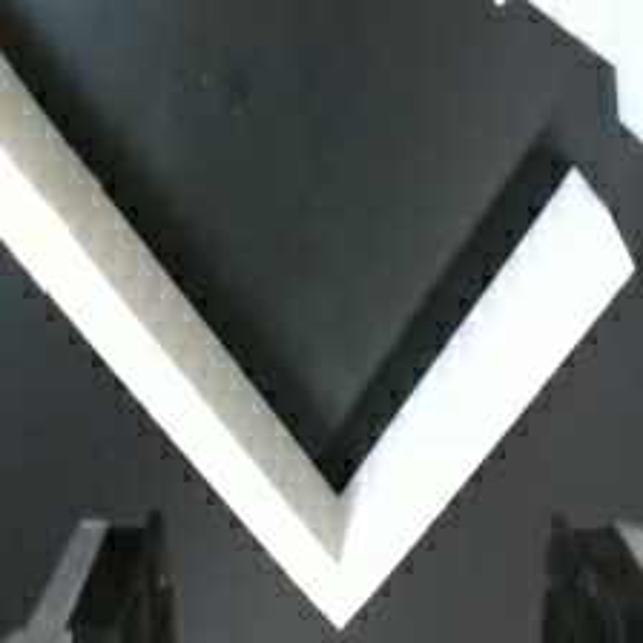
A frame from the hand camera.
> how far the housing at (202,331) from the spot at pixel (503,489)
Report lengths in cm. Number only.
17.1
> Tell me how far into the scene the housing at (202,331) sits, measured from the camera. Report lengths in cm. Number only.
22.6
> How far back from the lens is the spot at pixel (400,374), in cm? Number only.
23.6
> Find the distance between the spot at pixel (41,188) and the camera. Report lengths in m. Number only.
0.186
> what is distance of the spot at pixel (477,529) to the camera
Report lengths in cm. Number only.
26.4
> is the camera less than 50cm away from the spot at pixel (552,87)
yes
